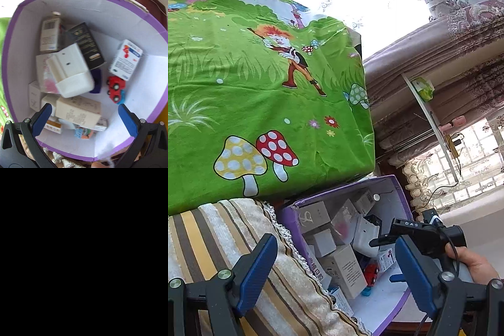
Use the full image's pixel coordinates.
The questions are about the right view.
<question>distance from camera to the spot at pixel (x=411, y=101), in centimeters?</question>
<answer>150.5 cm.</answer>
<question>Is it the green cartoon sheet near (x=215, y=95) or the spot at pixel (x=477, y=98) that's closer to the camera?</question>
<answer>The green cartoon sheet near (x=215, y=95).</answer>
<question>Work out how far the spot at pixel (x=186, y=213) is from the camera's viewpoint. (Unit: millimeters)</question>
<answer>118 mm.</answer>
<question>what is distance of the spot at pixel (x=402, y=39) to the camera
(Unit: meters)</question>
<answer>0.798 m.</answer>
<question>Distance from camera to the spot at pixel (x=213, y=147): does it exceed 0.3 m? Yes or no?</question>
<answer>No.</answer>
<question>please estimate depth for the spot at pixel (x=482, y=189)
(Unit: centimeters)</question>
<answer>138.6 cm.</answer>
